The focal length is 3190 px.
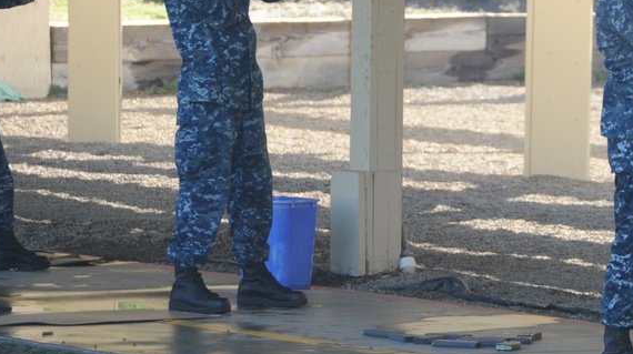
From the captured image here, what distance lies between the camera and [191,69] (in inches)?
583

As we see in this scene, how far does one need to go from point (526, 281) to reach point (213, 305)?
134 inches

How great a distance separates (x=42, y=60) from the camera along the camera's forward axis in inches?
1577

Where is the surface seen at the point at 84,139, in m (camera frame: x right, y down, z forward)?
(-2.28, -0.37, 31.46)

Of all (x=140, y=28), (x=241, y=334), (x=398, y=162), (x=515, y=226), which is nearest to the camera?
(x=241, y=334)

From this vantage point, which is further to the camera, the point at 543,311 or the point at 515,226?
the point at 515,226

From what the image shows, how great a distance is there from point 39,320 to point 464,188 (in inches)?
484

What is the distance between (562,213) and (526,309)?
24.5ft

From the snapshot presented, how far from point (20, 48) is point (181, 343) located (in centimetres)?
2620

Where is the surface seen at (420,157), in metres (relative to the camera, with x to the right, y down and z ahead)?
(1.00, -0.19, 30.75)

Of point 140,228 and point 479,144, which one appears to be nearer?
point 140,228

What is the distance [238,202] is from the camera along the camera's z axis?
15563 millimetres

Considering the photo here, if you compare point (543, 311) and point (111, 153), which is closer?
point (543, 311)

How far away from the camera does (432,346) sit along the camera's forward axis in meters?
13.7

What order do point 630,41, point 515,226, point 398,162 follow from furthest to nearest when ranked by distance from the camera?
point 515,226
point 398,162
point 630,41

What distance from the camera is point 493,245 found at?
20590mm

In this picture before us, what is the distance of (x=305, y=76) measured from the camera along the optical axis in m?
43.2

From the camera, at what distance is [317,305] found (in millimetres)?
15932

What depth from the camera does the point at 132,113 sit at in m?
36.8

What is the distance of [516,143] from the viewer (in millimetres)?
33549

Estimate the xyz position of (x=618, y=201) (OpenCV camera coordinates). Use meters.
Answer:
(1.15, 0.09, 12.10)

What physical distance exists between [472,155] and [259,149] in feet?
52.5

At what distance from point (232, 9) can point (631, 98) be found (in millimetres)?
3087
